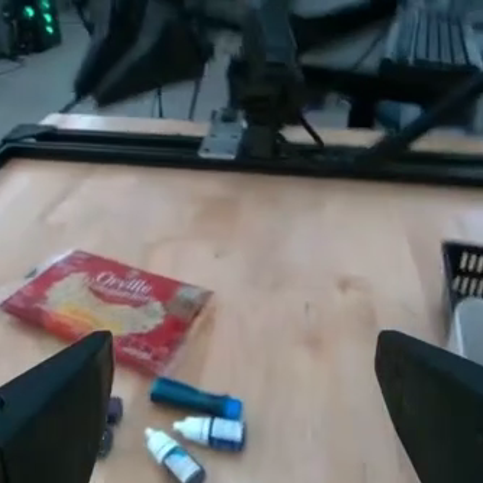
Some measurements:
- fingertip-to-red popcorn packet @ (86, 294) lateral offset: 113 mm to the left
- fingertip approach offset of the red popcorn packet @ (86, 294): 286 mm
